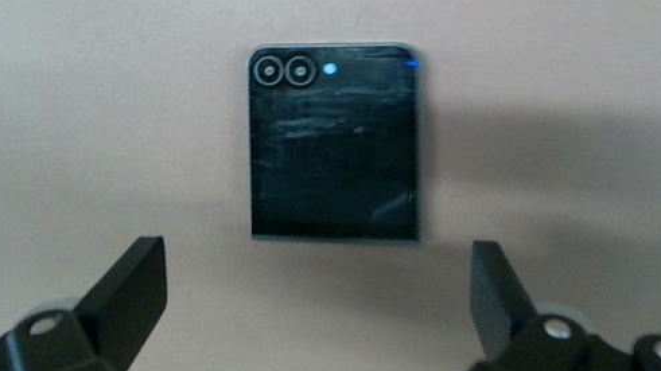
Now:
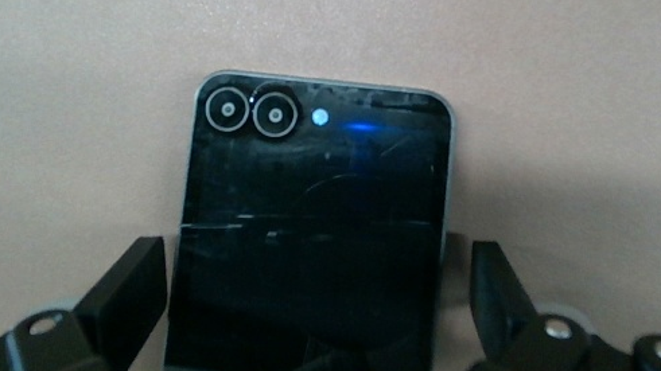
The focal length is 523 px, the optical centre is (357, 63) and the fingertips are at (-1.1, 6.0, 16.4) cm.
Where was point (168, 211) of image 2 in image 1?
[240, 143]
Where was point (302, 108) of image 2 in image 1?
[317, 64]
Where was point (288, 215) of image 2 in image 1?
[319, 137]
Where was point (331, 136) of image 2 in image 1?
[339, 80]
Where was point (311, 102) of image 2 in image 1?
[323, 60]
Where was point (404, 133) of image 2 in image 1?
[388, 74]
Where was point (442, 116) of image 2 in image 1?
[410, 60]
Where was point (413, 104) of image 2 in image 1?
[390, 53]
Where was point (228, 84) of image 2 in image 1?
[267, 54]
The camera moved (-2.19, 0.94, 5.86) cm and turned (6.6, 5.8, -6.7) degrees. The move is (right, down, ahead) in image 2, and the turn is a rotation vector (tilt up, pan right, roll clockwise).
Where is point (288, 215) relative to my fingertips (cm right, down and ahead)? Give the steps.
Match in image 1: (319, 137)
Lens distortion: small
Without the rotation = (319, 137) rotated by (-6.6, -5.8, 6.7) degrees = (251, 193)
Disparity in x = 251 - 288 = -37 px
Pixels from centre = 251 - 357 = -106 px
Depth = (focal length × move right - pixels from centre × move ahead) / disparity = (523 × (-2.19) - (-106) × 5.86) / (-37) = (-1145.37 - (-621.16)) / (-37) = -524.21 / (-37) = 14.2 cm
Right of the camera = (x - centre x) × depth / focal length = (288 - 357) × 14.2 / 523 = -1.9 cm
Down from the camera = (y - centre y) × depth / focal length = (215 - 63) × 14.2 / 523 = 4.1 cm
From the fingertips = (right, down, depth) - fingertips = (-1.9, 4.1, 14.2) - (-1.1, 6.0, 16.4) = (-0.8, -1.9, -2.2) cm
Is that point where the fingertips would close? no
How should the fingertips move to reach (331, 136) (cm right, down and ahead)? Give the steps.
Match in image 1: (339, 80)
Lens distortion: small
Without the rotation = (339, 80) rotated by (-6.6, -5.8, 6.7) degrees = (280, 136)
Disparity in x = 280 - 331 = -51 px
Pixels from centre = 280 - 357 = -77 px
Depth = (focal length × move right - pixels from centre × move ahead) / disparity = (523 × (-2.19) - (-77) × 5.86) / (-51) = (-1145.37 - (-451.22)) / (-51) = -694.15 / (-51) = 13.6 cm
Right of the camera = (x - centre x) × depth / focal length = (331 - 357) × 13.6 / 523 = -0.7 cm
Down from the camera = (y - centre y) × depth / focal length = (136 - 63) × 13.6 / 523 = 1.9 cm
From the fingertips = (right, down, depth) - fingertips = (-0.7, 1.9, 13.6) - (-1.1, 6.0, 16.4) = (0.4, -4.1, -2.8) cm
Is that point where the fingertips would close? no
